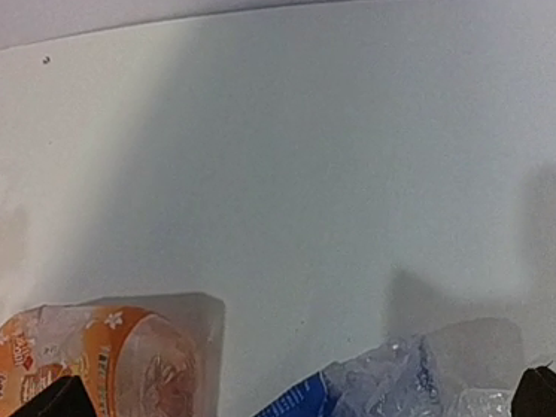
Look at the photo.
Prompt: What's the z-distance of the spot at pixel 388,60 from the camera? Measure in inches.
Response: Close to 17.1 in.

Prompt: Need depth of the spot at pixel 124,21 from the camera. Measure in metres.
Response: Somewhere near 0.613 m.

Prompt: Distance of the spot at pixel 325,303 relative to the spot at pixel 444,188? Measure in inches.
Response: I get 4.6 in.

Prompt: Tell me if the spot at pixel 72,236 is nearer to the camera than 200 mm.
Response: nope

